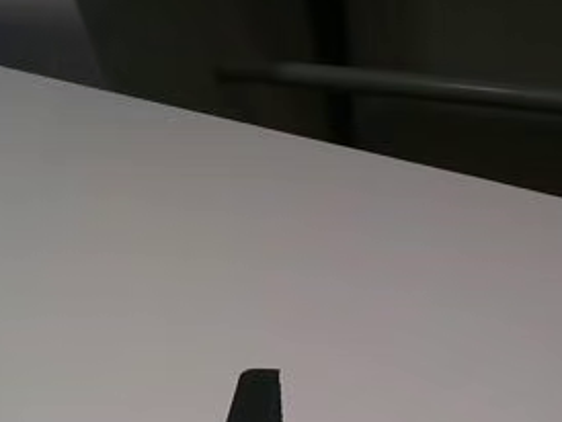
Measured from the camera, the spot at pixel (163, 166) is 527 millimetres away.
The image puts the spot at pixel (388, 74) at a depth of 773 millimetres.
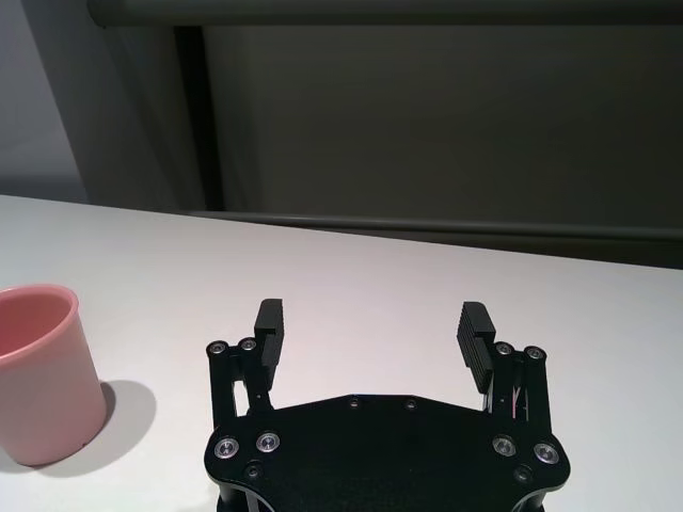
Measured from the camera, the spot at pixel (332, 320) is 345 millimetres away.
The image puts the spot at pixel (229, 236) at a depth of 472 millimetres.
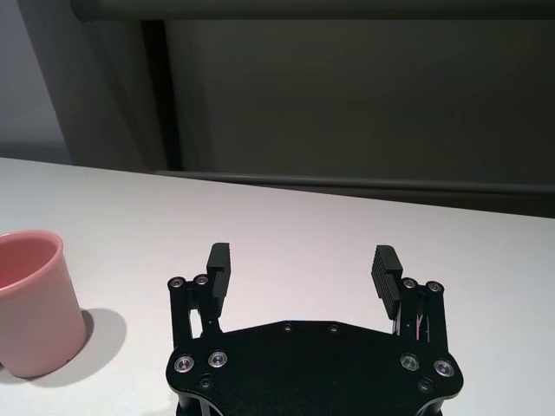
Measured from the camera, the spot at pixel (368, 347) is 111 millimetres away.
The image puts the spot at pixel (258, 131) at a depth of 931 millimetres.
